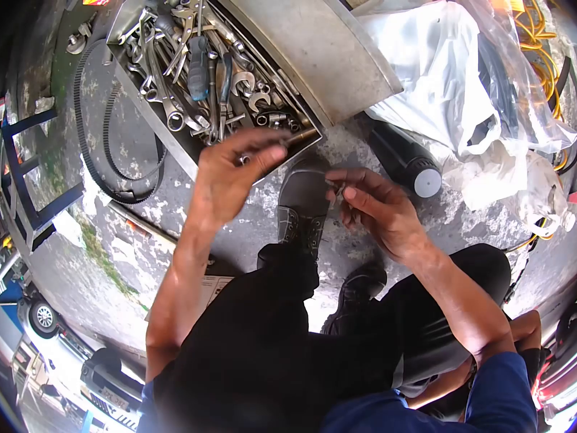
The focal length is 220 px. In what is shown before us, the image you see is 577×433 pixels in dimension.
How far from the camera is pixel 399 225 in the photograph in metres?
0.23

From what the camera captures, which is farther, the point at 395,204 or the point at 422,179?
the point at 395,204

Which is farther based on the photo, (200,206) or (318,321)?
(318,321)

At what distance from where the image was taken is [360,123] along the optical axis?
0.40 meters

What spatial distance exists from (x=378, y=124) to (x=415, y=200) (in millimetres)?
210

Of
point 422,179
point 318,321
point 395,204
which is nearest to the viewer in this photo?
point 422,179

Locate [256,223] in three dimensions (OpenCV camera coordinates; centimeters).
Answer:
(-8.2, 1.8, 56.2)

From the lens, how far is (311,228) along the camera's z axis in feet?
1.45

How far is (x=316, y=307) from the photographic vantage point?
714 mm

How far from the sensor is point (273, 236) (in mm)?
578

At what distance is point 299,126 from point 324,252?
34.8 cm

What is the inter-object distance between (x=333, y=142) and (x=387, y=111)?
136 millimetres

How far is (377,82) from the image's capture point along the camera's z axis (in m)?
0.26

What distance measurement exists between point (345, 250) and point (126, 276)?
966 millimetres

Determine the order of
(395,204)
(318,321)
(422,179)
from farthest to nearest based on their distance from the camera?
(318,321)
(395,204)
(422,179)

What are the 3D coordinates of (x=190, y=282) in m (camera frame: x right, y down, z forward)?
(-0.135, 0.090, 0.276)

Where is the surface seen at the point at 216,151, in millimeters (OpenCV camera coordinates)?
(-76, -68, 219)

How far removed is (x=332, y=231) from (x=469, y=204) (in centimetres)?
33.5

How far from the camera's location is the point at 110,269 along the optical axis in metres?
0.81

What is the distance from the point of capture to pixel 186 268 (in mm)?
258

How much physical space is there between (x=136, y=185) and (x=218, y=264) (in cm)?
34.5

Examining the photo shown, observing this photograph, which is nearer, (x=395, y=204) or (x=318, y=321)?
(x=395, y=204)

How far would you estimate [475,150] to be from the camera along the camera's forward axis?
0.26 metres
